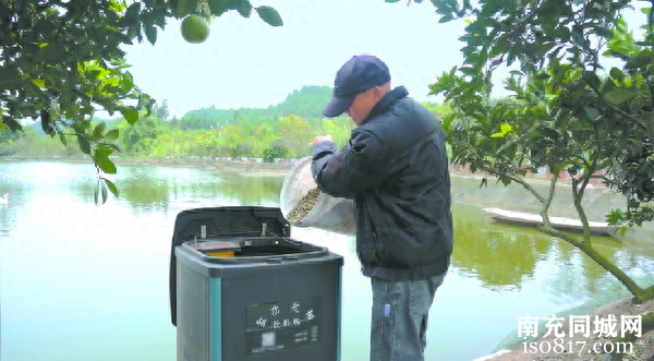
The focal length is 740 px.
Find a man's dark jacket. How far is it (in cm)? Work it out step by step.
Location: (395, 189)
Edge pixels: (377, 104), (412, 278)
Size in pixels = sqrt((412 - 377)^2 + (278 - 104)^2) = 177 px
True size ≈ 62.9 cm
Distance = focal length * true size / size in pixels = 740 * 62.9 / 177 = 263.0 cm
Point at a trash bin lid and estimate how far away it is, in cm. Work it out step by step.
Location: (221, 229)
Edge pixels: (170, 253), (278, 208)
Size in pixels = sqrt((278 - 170)^2 + (253 - 208)^2) = 117 px
True size ≈ 49.8 cm
Distance = focal length * true size / size in pixels = 740 * 49.8 / 117 = 315.0 cm
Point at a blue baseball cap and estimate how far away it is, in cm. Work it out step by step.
Location: (355, 82)
Edge pixels: (323, 112), (380, 60)
Size in pixels = sqrt((380 - 323)^2 + (112 - 60)^2) = 77 px
True size ≈ 28.4 cm
Distance = focal length * true size / size in pixels = 740 * 28.4 / 77 = 272.9 cm
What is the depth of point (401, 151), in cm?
258.0
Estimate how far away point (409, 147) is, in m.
2.60
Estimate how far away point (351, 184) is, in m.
2.58
